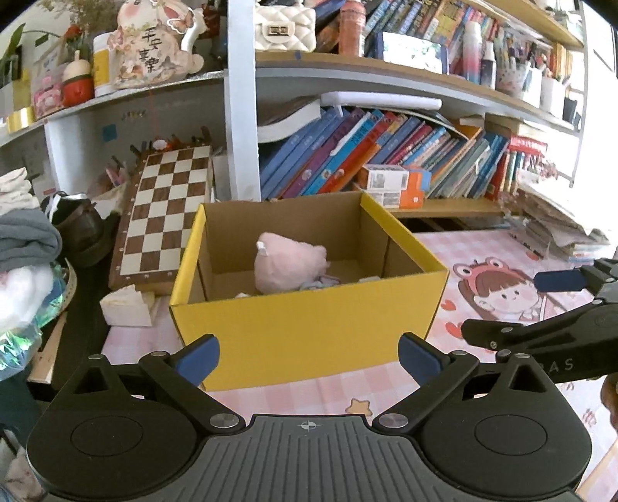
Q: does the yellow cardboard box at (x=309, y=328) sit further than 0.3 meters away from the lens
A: No
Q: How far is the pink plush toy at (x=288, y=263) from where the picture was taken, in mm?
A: Its depth is about 337 millimeters.
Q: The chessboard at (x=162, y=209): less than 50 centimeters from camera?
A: Yes
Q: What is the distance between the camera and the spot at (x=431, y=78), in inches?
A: The spot at (x=431, y=78) sits about 16 inches away.
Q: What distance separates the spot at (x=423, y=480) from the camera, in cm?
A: Roughly 4 centimeters from the viewpoint.
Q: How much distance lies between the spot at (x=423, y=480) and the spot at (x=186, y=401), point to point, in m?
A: Roughly 0.06 meters.
